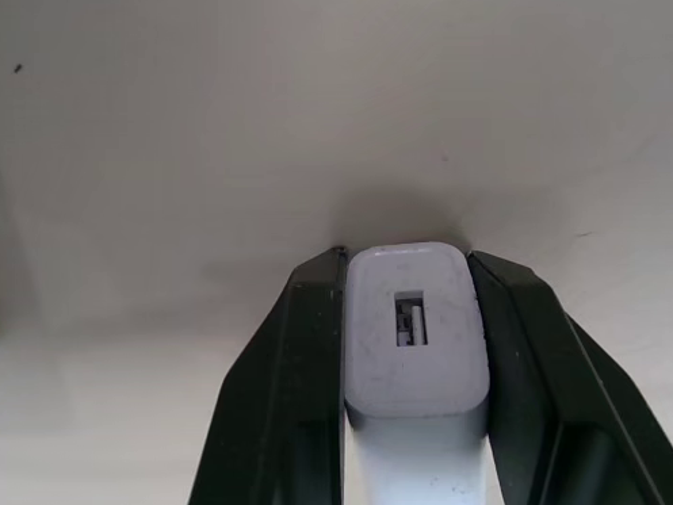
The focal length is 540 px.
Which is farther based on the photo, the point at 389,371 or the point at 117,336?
the point at 117,336

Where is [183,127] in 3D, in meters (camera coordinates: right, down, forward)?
(-0.024, -0.020, 0.084)

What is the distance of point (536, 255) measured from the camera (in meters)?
0.098

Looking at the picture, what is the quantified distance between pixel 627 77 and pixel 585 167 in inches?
0.61

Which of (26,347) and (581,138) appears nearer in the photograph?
(581,138)

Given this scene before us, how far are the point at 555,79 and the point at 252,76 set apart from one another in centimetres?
4.6

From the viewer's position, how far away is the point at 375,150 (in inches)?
3.39

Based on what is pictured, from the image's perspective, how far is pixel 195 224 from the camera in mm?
95

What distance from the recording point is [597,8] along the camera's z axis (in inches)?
2.90

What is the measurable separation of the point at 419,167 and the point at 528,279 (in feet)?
0.084

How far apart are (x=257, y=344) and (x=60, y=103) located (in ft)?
0.157

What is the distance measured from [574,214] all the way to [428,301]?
3.1cm

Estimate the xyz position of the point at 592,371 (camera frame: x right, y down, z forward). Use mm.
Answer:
(33, 15, 67)

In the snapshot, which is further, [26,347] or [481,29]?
[26,347]

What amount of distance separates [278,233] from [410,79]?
1.39 inches

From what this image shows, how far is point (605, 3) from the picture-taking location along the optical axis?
0.073 metres

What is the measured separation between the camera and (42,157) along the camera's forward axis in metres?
0.087

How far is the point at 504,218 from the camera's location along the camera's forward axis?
3.66 inches

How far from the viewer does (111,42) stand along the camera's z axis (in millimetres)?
76

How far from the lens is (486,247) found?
0.316ft

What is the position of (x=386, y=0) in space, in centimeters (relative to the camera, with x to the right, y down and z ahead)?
(0.7, -3.6, 7.3)
